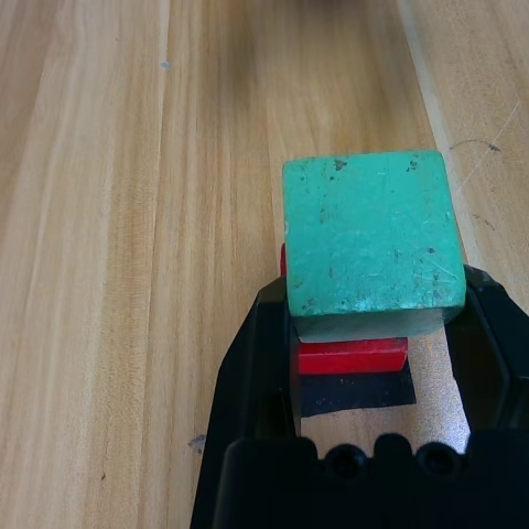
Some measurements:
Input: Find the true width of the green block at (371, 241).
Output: ~1.5 in
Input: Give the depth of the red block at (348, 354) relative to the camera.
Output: ~5.3 in
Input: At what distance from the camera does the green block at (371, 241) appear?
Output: ~3.8 in
